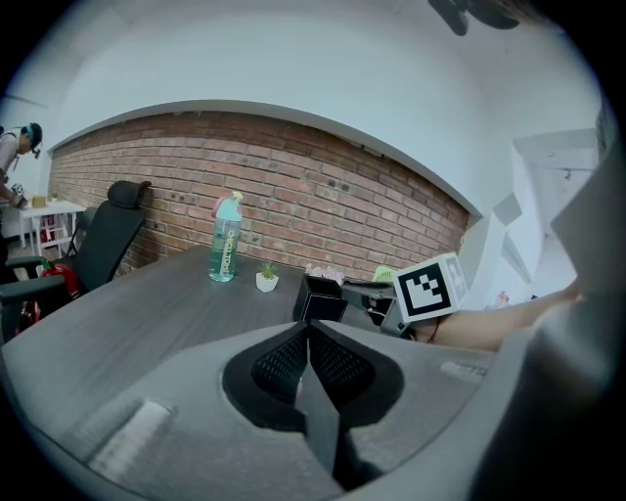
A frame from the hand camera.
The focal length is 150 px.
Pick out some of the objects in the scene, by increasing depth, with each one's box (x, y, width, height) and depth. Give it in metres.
black box: [293, 274, 54, 48]; 0.282 m
green water bottle: [209, 192, 34, 90]; 0.382 m
small potted plant: [256, 261, 23, 32]; 0.442 m
green plastic object: [373, 266, 22, 17]; 0.517 m
pink flower: [305, 263, 39, 22]; 0.520 m

